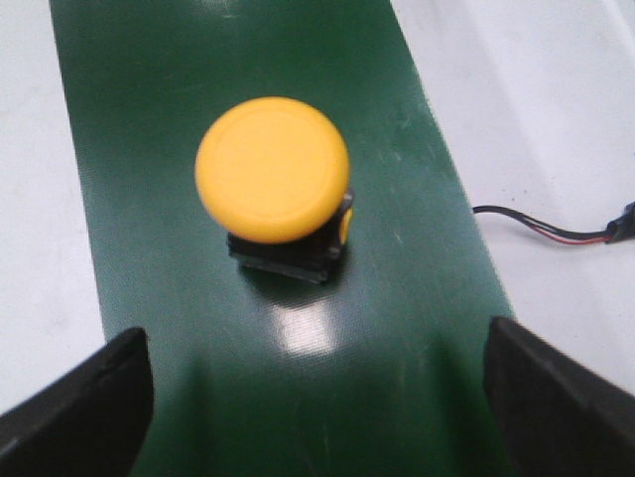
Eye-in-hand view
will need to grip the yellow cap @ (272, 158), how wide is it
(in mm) The yellow cap @ (272, 158): about 38 mm.
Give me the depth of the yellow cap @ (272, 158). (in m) About 0.119 m from the camera.
